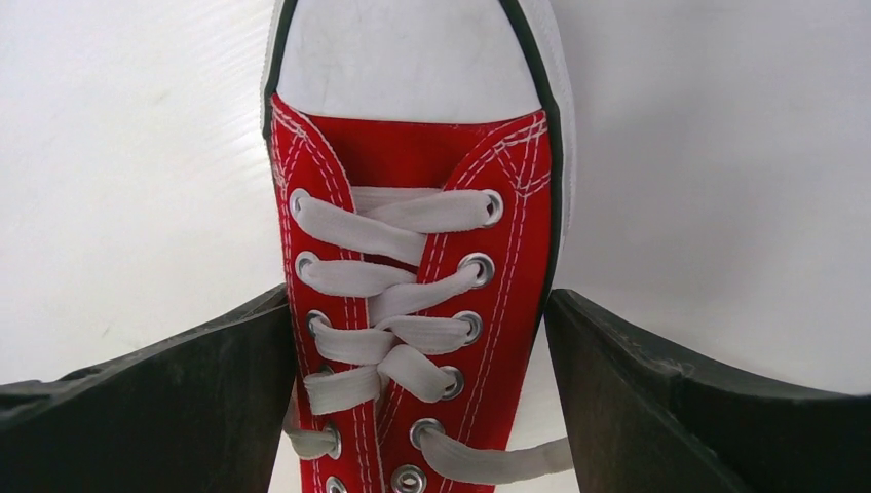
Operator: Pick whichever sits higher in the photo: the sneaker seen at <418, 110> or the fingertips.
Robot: the sneaker seen at <418, 110>
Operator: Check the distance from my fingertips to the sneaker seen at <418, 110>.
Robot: 71 mm
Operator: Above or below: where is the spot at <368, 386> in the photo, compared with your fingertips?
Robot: below
